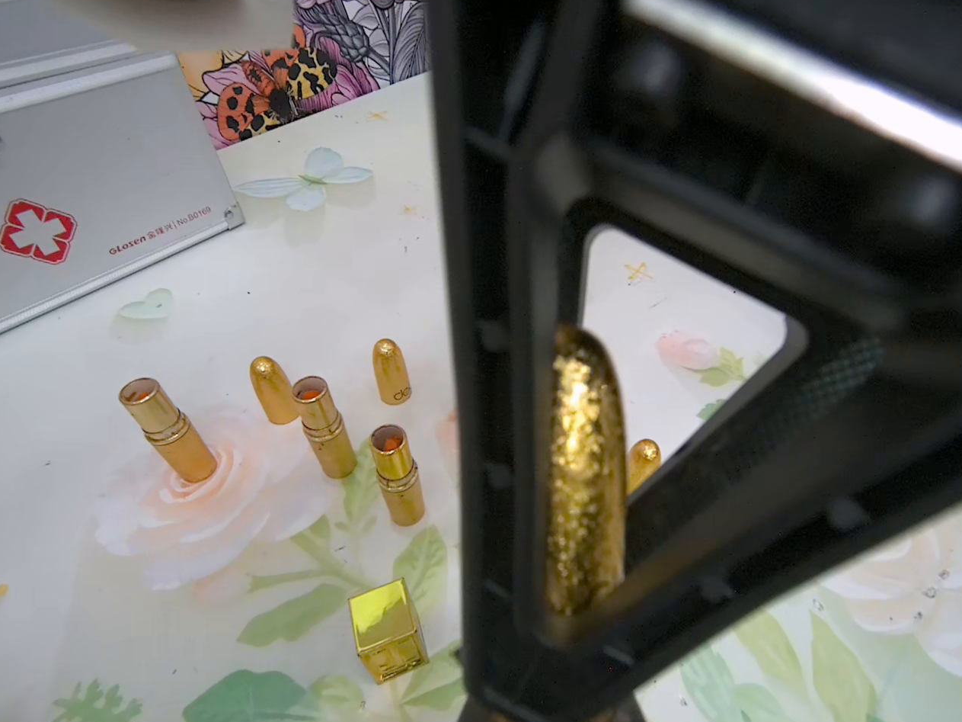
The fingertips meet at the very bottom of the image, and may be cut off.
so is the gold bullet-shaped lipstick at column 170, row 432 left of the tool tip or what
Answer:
yes
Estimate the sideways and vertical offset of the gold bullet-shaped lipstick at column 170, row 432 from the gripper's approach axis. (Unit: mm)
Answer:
left: 193 / down: 35
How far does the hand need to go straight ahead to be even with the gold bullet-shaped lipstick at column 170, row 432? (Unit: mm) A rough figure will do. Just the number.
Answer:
166
